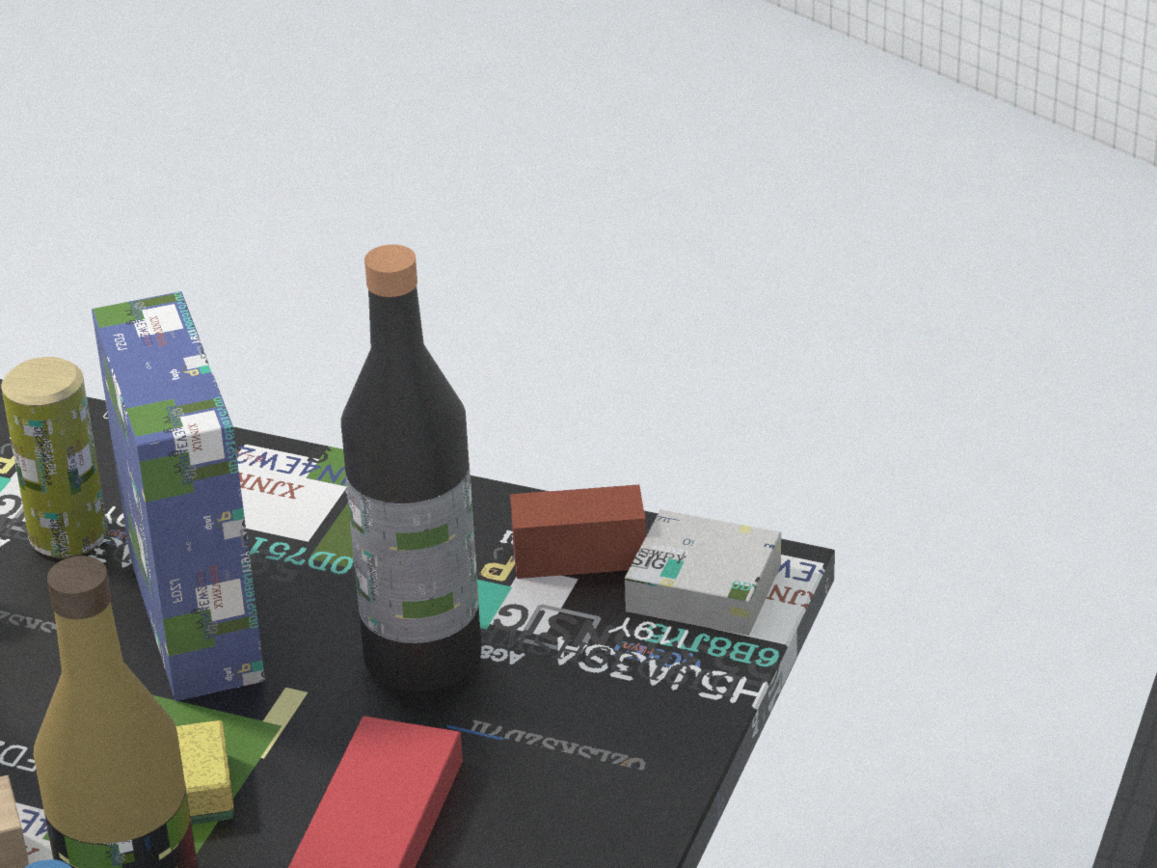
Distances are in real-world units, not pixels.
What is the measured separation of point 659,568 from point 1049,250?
211.8cm

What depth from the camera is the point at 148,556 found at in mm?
1838

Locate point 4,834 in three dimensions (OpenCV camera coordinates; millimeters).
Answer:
(-332, 232, 1719)

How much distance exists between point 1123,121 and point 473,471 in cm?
112.4

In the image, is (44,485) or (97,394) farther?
(97,394)

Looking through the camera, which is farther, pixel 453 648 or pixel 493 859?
pixel 453 648

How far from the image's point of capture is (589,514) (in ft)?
6.388

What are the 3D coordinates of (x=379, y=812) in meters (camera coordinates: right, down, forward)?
(-0.117, 0.223, 1.751)

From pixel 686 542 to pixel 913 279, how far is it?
200.0 centimetres

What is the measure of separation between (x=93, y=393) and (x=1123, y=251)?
4.457 feet

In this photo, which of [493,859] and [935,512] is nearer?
[493,859]

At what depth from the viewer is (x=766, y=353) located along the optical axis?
12.342 feet

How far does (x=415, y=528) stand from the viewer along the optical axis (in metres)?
1.799

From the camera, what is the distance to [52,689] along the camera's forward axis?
188.9 cm

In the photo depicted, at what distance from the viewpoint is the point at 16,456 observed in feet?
6.409

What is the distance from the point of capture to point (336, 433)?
3.653 meters

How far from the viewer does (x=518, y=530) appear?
1939 mm
